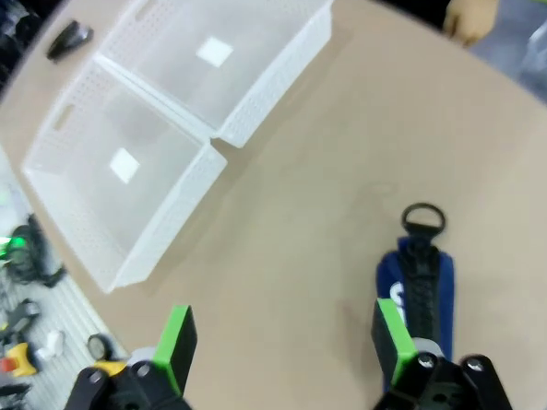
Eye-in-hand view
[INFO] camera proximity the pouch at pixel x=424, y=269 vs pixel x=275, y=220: The pouch at pixel x=424, y=269.
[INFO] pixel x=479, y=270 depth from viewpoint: 0.30 metres.
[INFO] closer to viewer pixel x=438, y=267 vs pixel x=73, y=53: Pixel x=438, y=267.
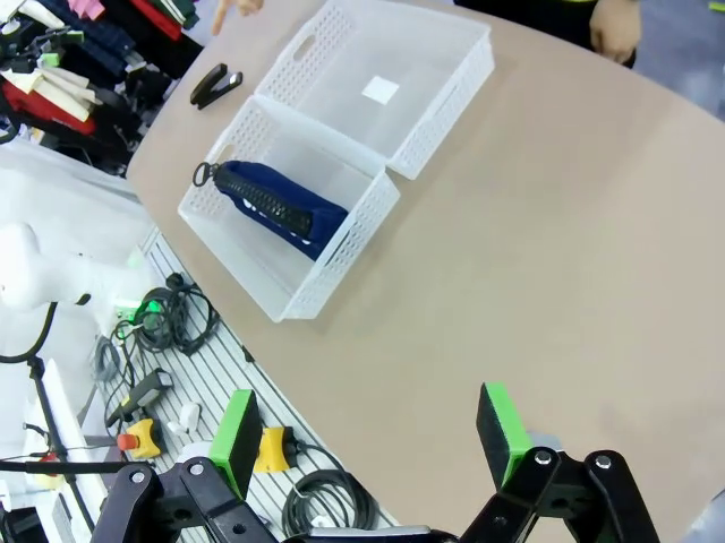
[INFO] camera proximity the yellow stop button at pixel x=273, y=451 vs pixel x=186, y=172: The yellow stop button at pixel x=273, y=451.
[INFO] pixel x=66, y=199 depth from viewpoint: 1.60 metres.
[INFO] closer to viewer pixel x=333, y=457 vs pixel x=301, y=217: Pixel x=301, y=217.
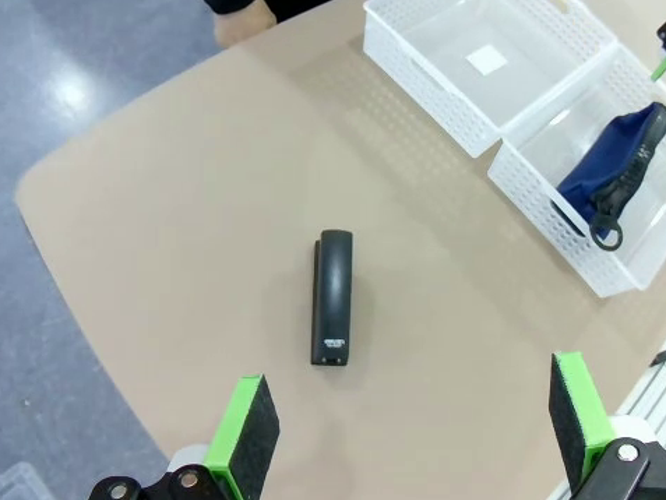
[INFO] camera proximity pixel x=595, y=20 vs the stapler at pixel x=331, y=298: The stapler at pixel x=331, y=298.
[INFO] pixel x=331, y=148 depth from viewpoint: 0.53 metres.
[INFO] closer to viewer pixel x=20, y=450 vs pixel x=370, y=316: Pixel x=370, y=316.
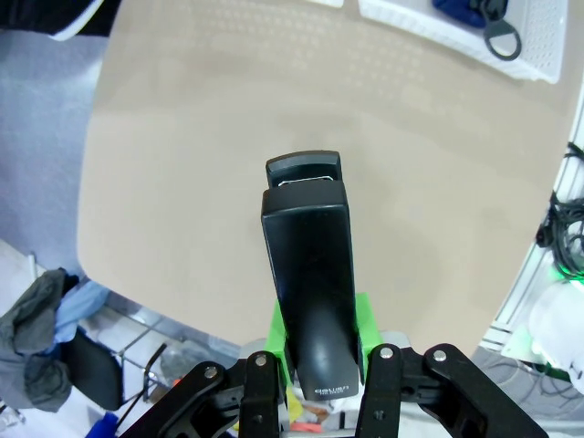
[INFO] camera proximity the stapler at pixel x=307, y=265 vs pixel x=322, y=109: The stapler at pixel x=307, y=265.
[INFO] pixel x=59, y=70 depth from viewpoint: 1.29 metres.
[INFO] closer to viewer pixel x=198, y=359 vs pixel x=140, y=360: Pixel x=198, y=359.
